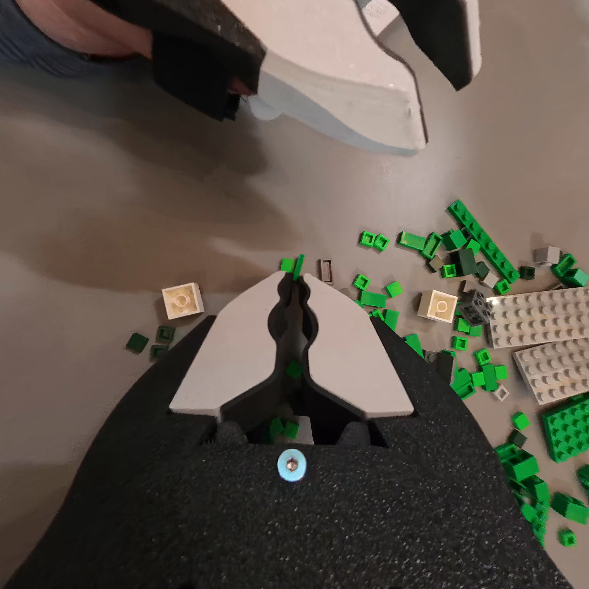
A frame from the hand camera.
**Question:** Please identify which of the point at (x=246, y=548) and the point at (x=268, y=367) is nearest the camera.
**Answer:** point at (x=246, y=548)

**Question:** When you look at this picture and think about how far things are from the camera, which would you say is nearer, the point at (x=523, y=213) or the point at (x=4, y=145)?
**Answer:** point at (x=4, y=145)

**Question:** How far is the point at (x=140, y=142) from me, looking through this camera, in millimeters?
**Answer:** 139

**Question:** Between the point at (x=313, y=98) and the point at (x=288, y=193), which is at greater depth?
**Answer:** point at (x=288, y=193)

**Question:** I need the actual distance from the point at (x=523, y=213) to the point at (x=4, y=145), not the on-screen one. Use millimeters.
**Answer:** 309

